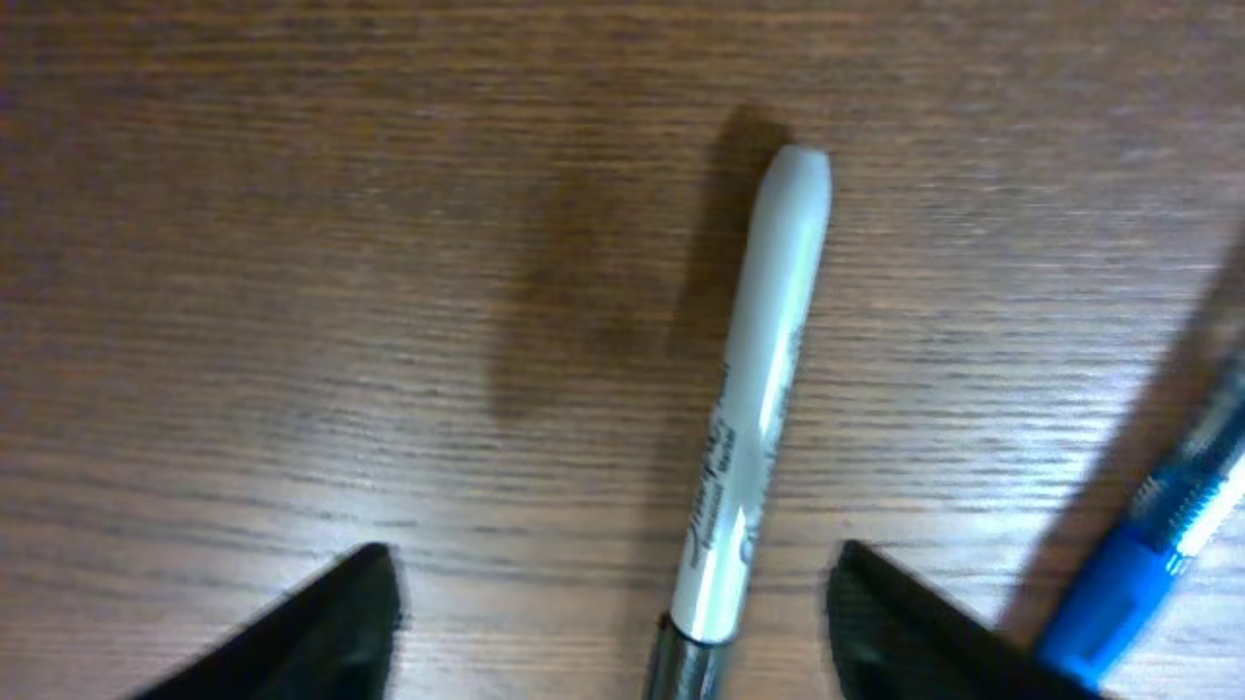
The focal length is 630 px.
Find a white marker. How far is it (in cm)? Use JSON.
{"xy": [792, 197], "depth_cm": 9.0}
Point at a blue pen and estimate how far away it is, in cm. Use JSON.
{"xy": [1187, 496], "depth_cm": 10.7}
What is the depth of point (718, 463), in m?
0.10
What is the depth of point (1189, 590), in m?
0.12
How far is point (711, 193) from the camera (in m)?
0.10
